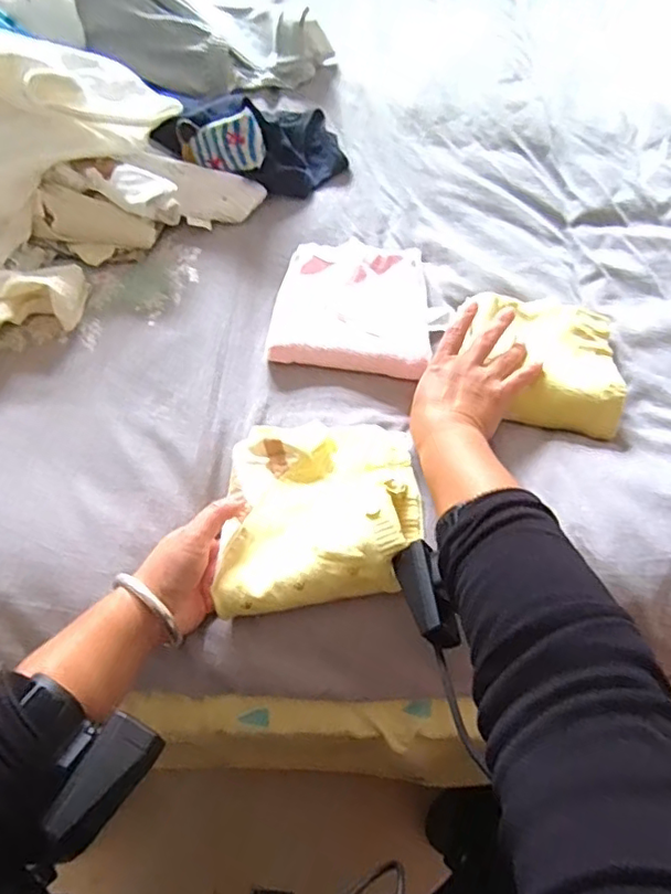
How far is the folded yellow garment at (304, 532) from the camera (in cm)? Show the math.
Endpoints: (221, 532), (423, 531)
Real span ~ 15.7 cm
Span in the image = sqrt((423 - 221)**2 + (532 - 531)**2) = 202 px
Focal length ~ 620 px
Distance from the camera = focal length * real span / span in the image = 620 * 15.7 / 202 = 48.2 cm
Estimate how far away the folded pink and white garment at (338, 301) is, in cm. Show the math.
Endpoints: (272, 311), (428, 311)
Real span ~ 15.0 cm
Span in the image = 428 - 272 = 156 px
Distance from the camera = focal length * real span / span in the image = 620 * 15.0 / 156 = 59.6 cm
